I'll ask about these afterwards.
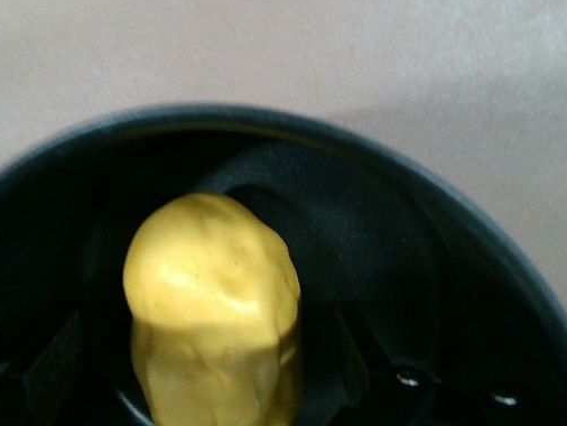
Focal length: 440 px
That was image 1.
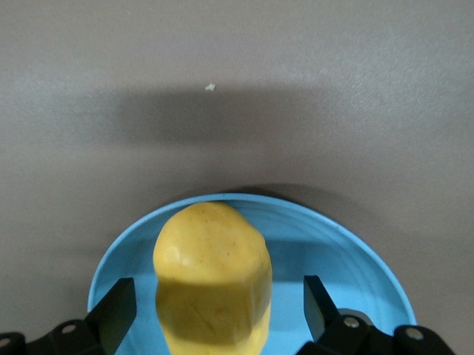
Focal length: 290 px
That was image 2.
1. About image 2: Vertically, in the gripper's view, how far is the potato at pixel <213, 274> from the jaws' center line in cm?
2.2 centimeters up
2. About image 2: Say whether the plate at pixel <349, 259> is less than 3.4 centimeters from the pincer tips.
nope
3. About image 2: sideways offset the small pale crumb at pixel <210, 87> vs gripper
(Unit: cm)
0.5 centimeters to the left
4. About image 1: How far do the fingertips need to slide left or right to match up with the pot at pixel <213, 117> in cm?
0.5 centimeters to the right
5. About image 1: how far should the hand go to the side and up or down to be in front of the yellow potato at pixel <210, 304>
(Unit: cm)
0.2 centimeters to the right, then 2.0 centimeters up
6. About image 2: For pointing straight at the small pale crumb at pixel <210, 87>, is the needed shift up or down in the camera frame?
up
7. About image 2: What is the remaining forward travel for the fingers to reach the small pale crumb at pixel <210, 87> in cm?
0.8 centimeters
